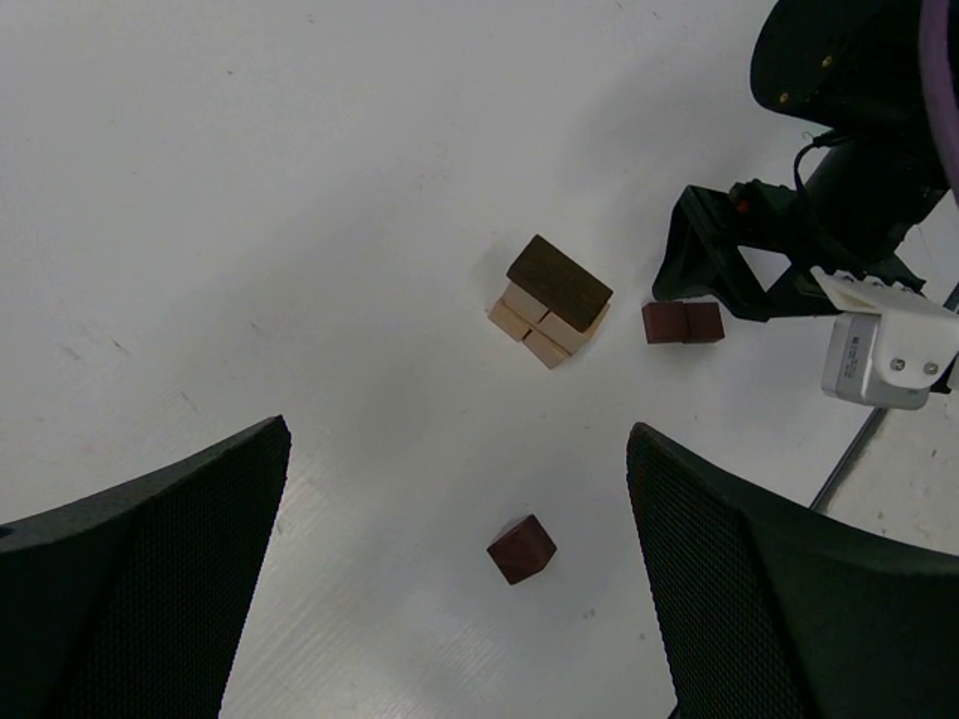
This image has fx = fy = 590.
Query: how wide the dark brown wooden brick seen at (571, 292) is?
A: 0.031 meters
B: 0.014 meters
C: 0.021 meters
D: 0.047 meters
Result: A: 0.031 meters
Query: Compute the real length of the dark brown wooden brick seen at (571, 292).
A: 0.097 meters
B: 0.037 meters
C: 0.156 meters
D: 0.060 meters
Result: D: 0.060 meters
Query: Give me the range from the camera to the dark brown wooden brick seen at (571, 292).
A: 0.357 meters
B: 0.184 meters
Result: A: 0.357 meters
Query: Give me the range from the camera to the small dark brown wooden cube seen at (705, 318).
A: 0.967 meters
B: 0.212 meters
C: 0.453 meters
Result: C: 0.453 meters
